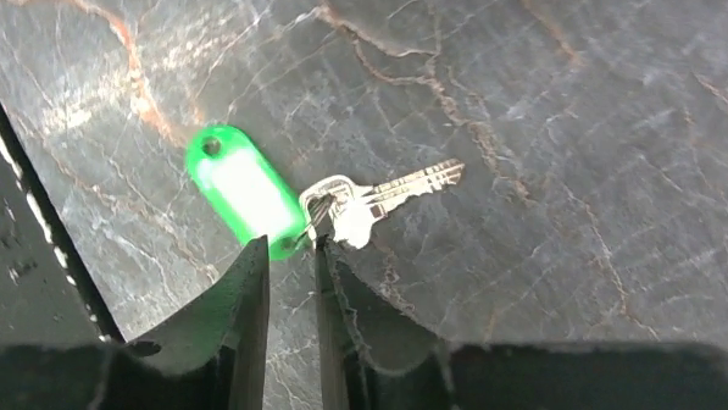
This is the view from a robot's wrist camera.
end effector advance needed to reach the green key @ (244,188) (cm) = 2.2
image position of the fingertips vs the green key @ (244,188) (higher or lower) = lower
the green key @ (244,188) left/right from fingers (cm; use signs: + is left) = +1.5
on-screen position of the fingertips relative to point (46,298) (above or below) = above
